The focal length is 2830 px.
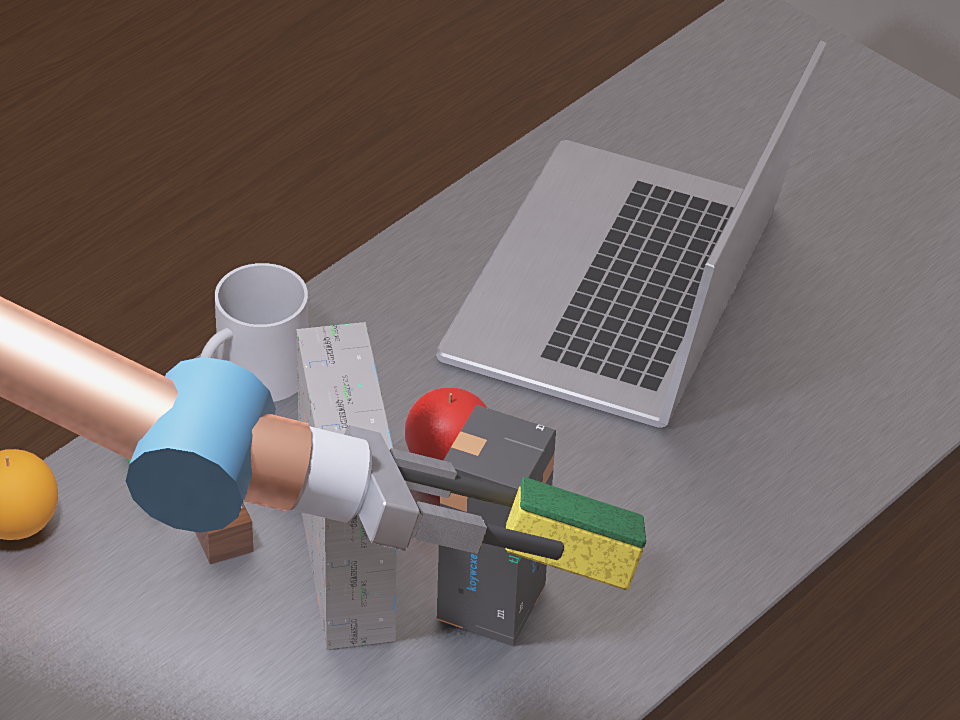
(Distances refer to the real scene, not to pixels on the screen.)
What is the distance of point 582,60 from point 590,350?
161.1 cm

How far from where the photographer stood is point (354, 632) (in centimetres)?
231.9

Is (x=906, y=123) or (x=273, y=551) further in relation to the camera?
(x=906, y=123)

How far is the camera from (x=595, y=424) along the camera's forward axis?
2.521 metres

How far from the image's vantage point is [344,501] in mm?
1986

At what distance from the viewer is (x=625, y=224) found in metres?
2.691

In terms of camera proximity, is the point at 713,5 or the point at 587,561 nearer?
the point at 587,561

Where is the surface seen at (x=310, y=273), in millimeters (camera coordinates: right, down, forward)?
(-226, -115, 3783)

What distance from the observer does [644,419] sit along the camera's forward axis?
8.258ft

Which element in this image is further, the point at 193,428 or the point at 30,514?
the point at 30,514

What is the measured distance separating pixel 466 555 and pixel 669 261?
0.487m

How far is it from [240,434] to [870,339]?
0.842 metres

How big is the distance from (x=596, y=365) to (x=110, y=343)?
1.266 meters

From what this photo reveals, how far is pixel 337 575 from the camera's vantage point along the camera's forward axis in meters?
2.265

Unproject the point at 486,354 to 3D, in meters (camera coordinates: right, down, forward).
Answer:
(0.006, -0.005, 2.562)

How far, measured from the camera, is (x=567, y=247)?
8.752 ft

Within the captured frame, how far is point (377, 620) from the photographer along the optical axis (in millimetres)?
2313

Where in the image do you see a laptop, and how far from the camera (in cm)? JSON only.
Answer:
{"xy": [619, 274], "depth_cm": 264.3}

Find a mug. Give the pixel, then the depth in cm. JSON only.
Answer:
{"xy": [261, 324], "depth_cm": 256.8}
